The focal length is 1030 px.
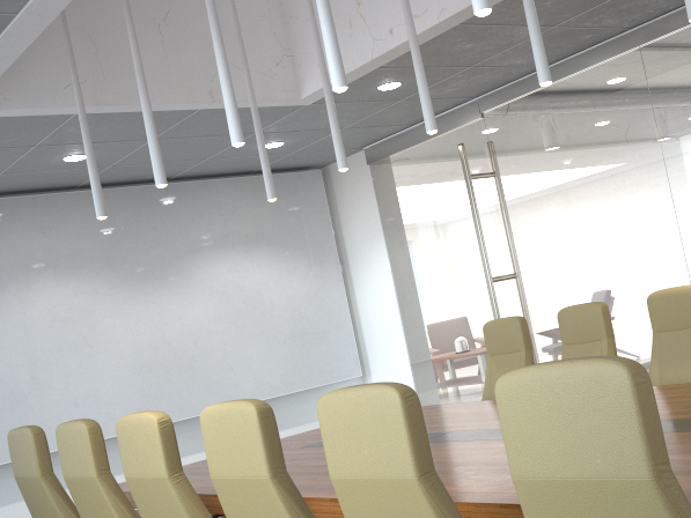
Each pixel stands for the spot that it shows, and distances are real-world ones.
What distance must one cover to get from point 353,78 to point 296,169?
4080mm

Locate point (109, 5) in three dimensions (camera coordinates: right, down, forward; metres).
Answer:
(-1.73, -1.87, 7.77)

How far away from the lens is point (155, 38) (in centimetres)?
793

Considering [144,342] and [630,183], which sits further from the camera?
[144,342]

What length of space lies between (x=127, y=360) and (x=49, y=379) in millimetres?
792

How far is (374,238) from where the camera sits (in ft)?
38.5

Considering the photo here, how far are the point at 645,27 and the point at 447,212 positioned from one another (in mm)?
3095

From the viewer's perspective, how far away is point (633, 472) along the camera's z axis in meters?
2.07

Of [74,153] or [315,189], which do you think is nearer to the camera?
[74,153]

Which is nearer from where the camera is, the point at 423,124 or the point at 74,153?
the point at 74,153

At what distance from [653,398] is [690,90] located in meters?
6.40

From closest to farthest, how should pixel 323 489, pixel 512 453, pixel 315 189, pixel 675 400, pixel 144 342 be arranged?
pixel 512 453
pixel 323 489
pixel 675 400
pixel 144 342
pixel 315 189

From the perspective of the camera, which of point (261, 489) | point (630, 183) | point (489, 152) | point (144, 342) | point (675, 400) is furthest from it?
point (144, 342)

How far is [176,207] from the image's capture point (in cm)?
1110

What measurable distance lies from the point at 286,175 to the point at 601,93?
4346 mm

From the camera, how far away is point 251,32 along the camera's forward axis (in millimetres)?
8397

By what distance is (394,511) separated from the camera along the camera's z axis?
9.34 ft

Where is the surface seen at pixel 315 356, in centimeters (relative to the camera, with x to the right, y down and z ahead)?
(-33, 111, 1172)

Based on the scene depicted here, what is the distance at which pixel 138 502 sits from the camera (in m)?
4.38

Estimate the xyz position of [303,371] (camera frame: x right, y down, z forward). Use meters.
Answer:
(-0.46, 1.27, 11.60)

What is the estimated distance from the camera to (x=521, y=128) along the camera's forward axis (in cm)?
952

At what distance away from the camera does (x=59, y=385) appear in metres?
10.1

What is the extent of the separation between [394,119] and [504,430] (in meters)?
8.06
